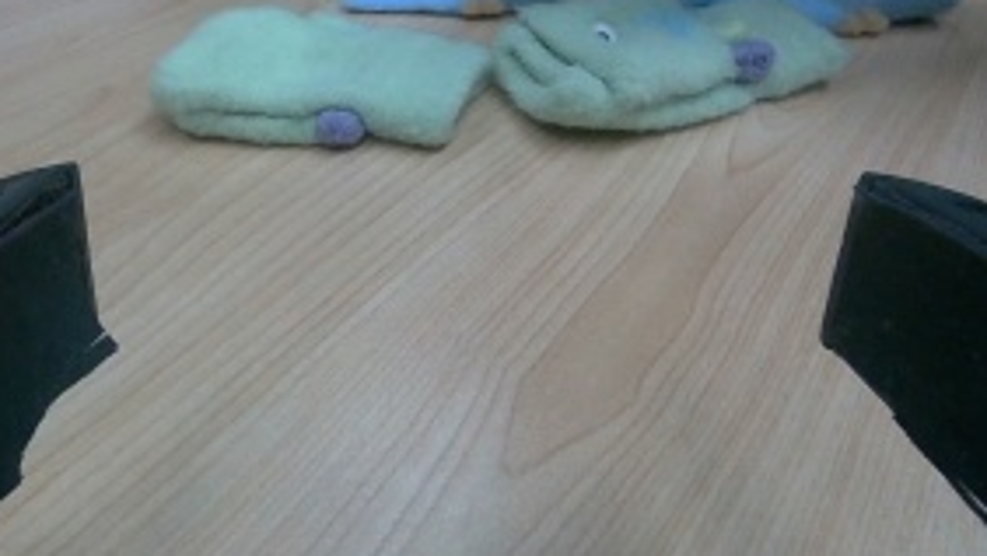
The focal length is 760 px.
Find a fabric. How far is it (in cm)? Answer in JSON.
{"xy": [278, 75], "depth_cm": 26.5}
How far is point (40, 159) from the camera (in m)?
0.26
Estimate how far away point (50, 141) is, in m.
0.28
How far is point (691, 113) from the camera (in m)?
0.25
